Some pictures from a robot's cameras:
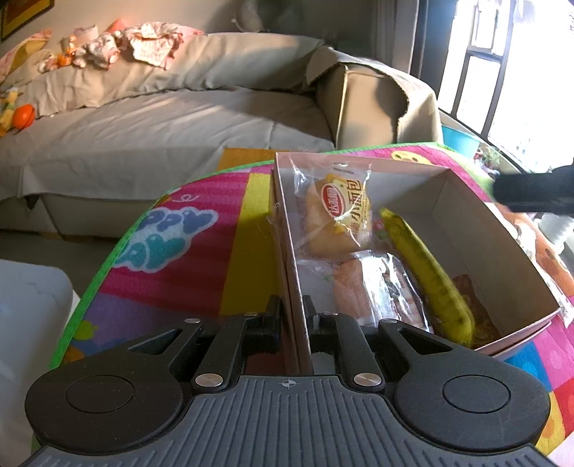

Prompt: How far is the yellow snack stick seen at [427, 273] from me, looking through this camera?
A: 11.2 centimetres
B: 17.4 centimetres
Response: B

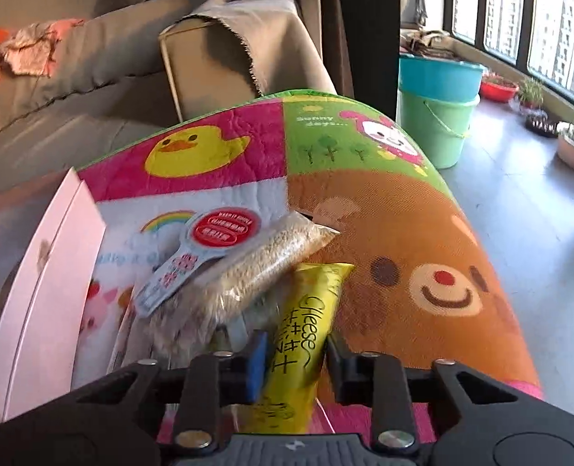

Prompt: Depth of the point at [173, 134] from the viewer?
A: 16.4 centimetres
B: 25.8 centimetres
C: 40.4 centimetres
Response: C

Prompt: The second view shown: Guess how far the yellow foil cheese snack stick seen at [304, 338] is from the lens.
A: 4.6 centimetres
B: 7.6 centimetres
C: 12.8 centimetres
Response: C

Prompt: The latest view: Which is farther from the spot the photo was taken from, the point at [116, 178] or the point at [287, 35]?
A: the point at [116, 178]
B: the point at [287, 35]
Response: B

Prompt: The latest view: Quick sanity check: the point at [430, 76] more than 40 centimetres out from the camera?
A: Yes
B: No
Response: A

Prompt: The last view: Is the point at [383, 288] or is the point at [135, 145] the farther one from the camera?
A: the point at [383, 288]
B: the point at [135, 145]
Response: B

